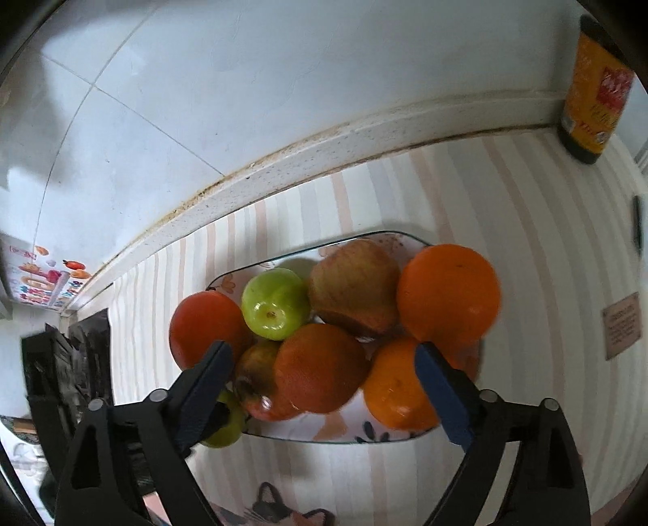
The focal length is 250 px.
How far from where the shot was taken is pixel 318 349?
12.6 cm

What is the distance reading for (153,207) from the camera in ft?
0.88

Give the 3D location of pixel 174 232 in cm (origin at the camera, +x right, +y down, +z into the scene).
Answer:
(-21.2, -6.2, 31.2)

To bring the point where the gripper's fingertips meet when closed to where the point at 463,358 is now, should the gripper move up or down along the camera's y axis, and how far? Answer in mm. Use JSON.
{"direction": "down", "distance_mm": 20}

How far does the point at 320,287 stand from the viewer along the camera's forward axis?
153mm

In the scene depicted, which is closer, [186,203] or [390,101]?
[390,101]

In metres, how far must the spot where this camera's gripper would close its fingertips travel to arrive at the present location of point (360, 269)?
0.05

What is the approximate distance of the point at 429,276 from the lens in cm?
12.0

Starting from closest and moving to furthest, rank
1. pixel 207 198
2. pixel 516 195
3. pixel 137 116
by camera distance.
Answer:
1. pixel 137 116
2. pixel 516 195
3. pixel 207 198

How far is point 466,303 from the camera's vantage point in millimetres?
107

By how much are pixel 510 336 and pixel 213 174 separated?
0.33 meters

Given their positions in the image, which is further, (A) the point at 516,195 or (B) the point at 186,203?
(B) the point at 186,203

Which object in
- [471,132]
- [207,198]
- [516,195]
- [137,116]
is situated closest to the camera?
[137,116]

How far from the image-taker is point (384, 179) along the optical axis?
0.733 feet

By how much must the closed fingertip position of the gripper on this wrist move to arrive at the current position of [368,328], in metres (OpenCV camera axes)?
(0.027, -0.004, 0.018)

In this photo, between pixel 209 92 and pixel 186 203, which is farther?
pixel 186 203

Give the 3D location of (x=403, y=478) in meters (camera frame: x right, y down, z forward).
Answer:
(0.070, 0.175, 0.153)

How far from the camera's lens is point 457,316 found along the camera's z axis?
10.9 cm

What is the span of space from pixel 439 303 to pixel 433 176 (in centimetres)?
14.7

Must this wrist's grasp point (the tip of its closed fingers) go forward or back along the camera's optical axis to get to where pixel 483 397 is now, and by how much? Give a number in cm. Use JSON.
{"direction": "back", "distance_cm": 6.4}

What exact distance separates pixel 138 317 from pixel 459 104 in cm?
53.8

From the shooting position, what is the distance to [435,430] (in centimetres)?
15.6

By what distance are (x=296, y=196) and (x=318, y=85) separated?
0.404 ft

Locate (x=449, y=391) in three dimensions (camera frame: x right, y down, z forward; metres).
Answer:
(0.046, 0.041, 0.074)

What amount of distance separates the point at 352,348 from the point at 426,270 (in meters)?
0.06

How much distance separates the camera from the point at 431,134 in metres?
0.20

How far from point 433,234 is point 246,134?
192mm
